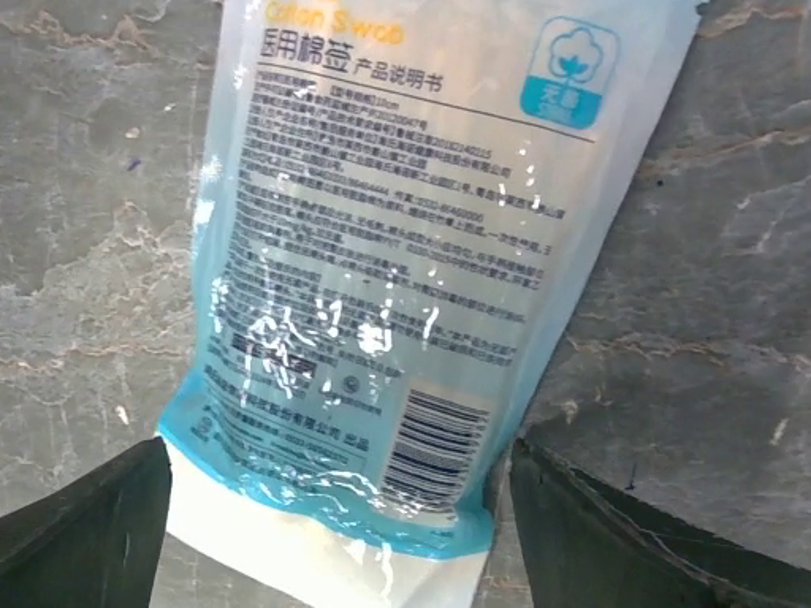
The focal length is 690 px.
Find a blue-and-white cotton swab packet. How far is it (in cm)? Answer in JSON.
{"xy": [406, 231], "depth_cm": 13.7}
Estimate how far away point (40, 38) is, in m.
0.167
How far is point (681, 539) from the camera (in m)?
0.090
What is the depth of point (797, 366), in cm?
12.9
